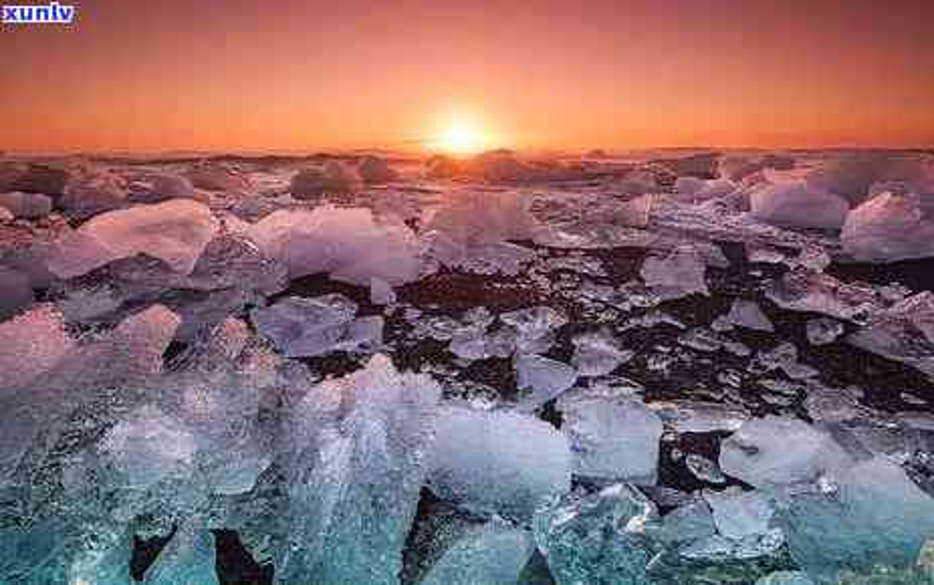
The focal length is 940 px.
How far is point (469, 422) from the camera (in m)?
2.200
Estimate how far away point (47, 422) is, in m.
2.194
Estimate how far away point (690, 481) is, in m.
2.118
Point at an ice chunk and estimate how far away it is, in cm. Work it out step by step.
Pixel: (339, 245)
Edges: (251, 230), (420, 259)
Apparent size = sqrt((420 - 251)**2 + (259 - 230)**2) = 171 px
Actual size ~ 60.0 cm
Depth = focal length * actual size / apparent size = 940 * 60.0 / 171 = 329.8 cm
